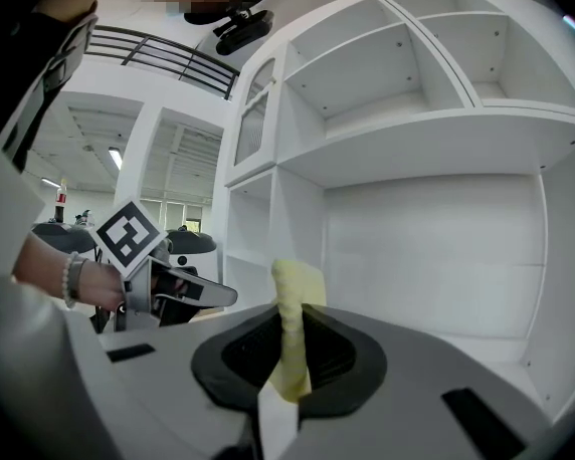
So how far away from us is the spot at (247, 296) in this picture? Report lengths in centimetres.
60.3cm from the camera.
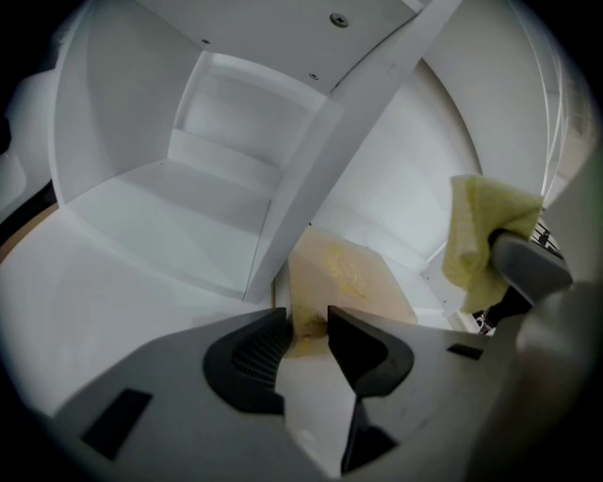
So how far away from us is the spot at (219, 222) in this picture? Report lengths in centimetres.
16.9cm from the camera.
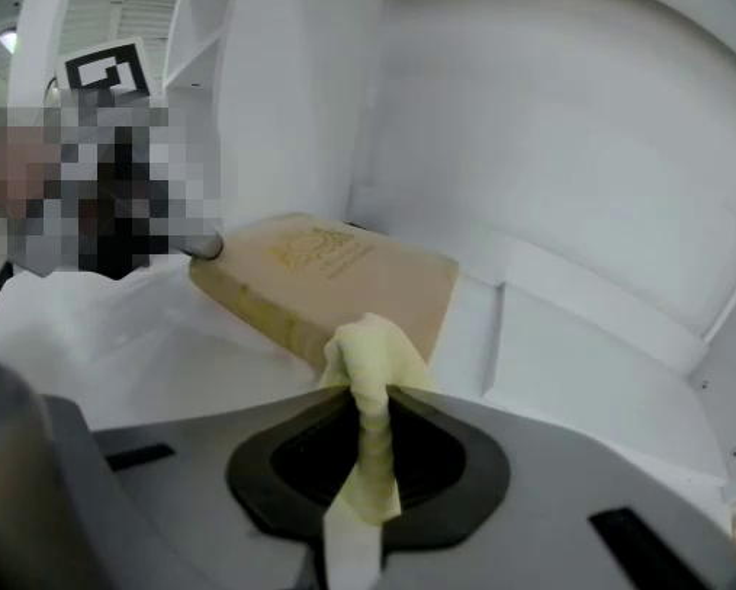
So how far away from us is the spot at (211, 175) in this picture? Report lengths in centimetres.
17.2cm from the camera.
